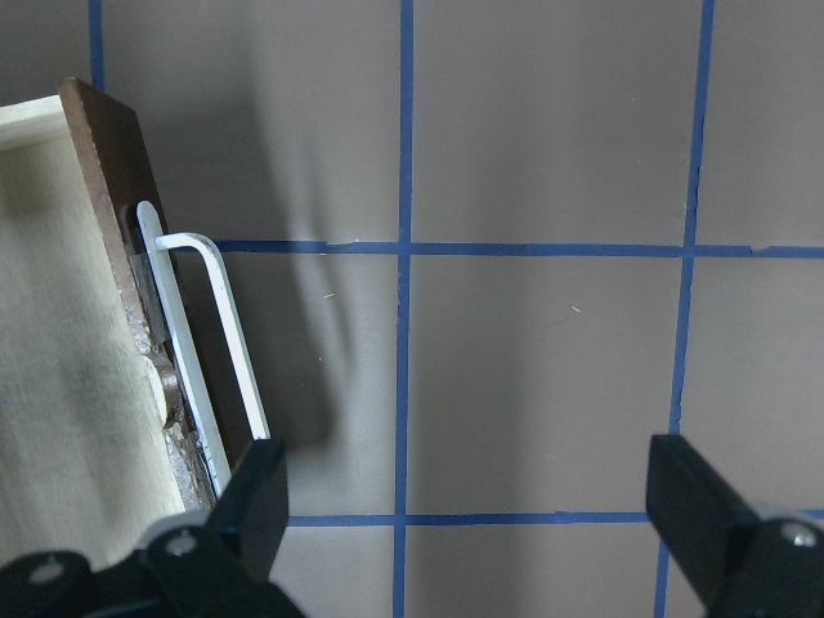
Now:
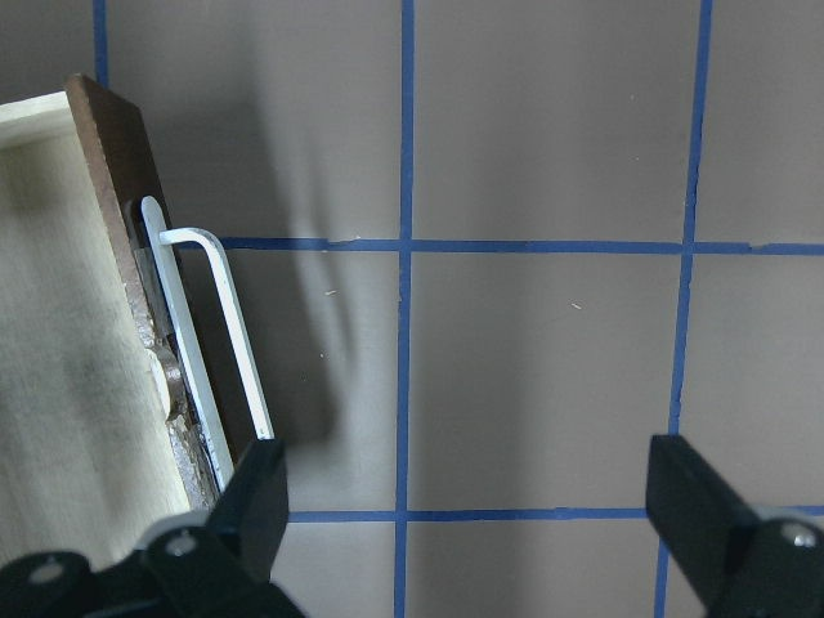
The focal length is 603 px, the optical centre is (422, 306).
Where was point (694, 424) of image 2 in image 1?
[695, 427]
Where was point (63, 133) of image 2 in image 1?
[58, 136]
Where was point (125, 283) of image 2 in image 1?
[120, 290]
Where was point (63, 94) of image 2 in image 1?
[57, 98]
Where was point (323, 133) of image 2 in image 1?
[321, 135]
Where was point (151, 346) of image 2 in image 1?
[147, 353]
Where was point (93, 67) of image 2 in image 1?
[89, 68]
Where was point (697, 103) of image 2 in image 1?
[698, 105]
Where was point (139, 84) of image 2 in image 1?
[135, 85]
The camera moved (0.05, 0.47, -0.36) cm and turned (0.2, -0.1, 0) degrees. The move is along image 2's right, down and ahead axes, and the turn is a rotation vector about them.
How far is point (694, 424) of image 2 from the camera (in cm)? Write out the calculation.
Same point in image 1: (695, 427)
Lens distortion: small
Without the rotation = (695, 427) rotated by (-0.2, 0.1, 0) degrees = (696, 429)
Parallax in y = 429 - 424 = 5 px, too small to triangulate
Estimated depth ≈ 52.8 cm
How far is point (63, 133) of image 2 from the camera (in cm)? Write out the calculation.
Same point in image 1: (58, 136)
Lens distortion: small
Without the rotation = (58, 136) rotated by (-0.2, 0.1, 0) degrees = (60, 138)
Parallax in y = 138 - 133 = 5 px, too small to triangulate
Estimated depth ≈ 36.3 cm
